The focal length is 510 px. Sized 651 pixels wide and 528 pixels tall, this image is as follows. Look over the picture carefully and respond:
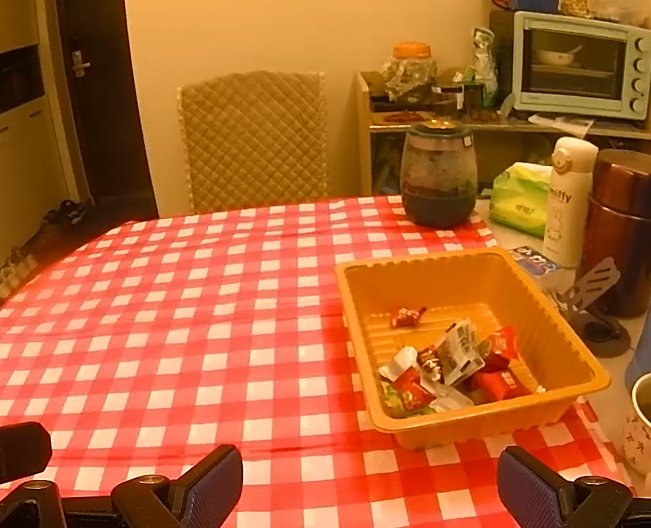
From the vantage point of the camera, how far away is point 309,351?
55.8cm

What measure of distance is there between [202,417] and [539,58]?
50.60 inches

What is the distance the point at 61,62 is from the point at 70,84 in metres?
0.171

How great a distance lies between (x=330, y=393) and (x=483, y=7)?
1.433 m

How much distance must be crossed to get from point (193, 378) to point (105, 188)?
126.77 inches

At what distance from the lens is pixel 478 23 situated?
146.7 centimetres

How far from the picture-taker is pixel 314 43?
1517 mm

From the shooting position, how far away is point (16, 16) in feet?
7.993

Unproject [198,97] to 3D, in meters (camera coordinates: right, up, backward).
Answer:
(-0.364, 0.481, -1.384)

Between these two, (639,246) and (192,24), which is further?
(192,24)

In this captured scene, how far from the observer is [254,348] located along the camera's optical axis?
57.0 cm

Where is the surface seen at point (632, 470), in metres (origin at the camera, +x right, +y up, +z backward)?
(0.265, -0.174, -0.360)

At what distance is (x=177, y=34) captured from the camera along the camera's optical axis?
4.934ft

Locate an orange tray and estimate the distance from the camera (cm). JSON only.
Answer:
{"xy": [571, 367], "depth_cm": 42.5}

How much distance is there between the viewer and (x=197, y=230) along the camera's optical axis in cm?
89.1

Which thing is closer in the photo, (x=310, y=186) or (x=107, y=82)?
(x=310, y=186)

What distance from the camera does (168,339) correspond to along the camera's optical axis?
1.967 feet

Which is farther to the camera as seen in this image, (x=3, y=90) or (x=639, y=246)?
(x=3, y=90)
